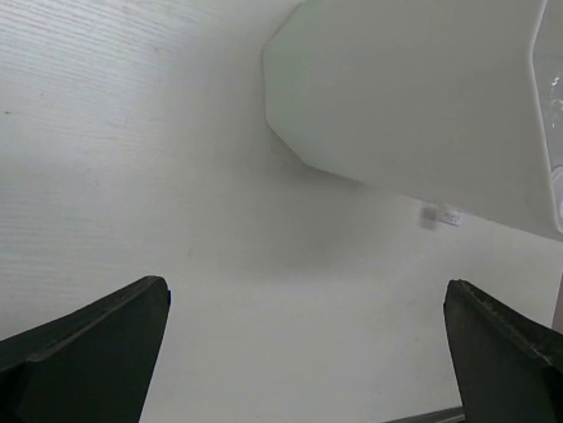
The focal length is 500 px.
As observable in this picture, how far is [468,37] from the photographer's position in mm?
229

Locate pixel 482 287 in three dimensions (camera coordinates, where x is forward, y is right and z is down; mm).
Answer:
(672, 279, 105)

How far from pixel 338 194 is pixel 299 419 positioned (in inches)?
9.77

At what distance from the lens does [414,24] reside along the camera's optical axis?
0.267 m

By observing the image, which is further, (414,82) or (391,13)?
(391,13)

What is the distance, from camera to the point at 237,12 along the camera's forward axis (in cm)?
43.3

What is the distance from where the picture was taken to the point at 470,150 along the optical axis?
9.77 inches

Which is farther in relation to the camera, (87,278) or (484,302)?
(87,278)

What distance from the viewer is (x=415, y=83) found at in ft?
0.874

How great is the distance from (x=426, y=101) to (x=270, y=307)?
292 millimetres

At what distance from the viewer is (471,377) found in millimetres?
117

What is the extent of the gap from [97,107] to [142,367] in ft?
0.978

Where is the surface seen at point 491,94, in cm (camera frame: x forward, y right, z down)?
(22.2, 9.5, -5.3)

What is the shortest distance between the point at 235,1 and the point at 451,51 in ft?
0.812

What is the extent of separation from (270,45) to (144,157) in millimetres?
145

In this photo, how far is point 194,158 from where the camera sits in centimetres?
43.2

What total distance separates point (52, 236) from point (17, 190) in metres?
0.041

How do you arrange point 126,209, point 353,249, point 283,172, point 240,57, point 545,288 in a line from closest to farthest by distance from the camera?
point 126,209 → point 240,57 → point 283,172 → point 353,249 → point 545,288

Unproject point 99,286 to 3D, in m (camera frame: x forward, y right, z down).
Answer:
(0.407, -0.144, 0.060)

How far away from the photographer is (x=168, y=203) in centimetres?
42.7

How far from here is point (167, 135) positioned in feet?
1.371

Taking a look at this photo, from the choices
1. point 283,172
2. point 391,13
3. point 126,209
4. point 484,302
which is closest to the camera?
point 484,302

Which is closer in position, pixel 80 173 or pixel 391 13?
pixel 391 13
